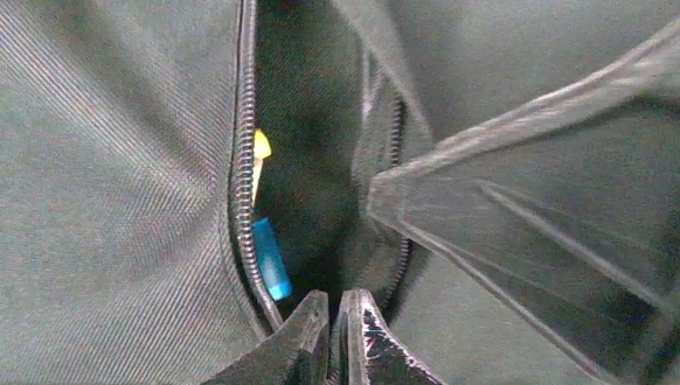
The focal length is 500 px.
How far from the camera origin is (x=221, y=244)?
16.4 cm

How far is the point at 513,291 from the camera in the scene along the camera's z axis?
0.386 feet

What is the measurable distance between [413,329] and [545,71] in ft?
0.394

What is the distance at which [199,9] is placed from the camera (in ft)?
0.542

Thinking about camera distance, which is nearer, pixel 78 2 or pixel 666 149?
pixel 666 149

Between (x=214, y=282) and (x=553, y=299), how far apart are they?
103mm

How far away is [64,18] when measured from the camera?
0.165 m

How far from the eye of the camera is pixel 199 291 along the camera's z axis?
0.536 feet

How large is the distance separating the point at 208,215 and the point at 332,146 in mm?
56

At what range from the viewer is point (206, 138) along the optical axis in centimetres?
16.6

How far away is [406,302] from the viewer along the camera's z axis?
0.212 metres

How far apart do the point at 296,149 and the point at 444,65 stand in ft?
0.227

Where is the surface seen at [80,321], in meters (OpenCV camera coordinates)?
(-0.087, 0.044, 0.171)

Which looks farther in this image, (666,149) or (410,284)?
(410,284)

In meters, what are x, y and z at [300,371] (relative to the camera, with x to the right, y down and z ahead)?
(-0.007, 0.031, 0.087)

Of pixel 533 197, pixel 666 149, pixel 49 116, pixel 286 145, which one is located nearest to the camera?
pixel 666 149

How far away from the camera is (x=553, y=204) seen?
10.6cm

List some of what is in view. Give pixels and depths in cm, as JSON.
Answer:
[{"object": "open zip", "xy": [243, 154], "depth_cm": 16.0}]
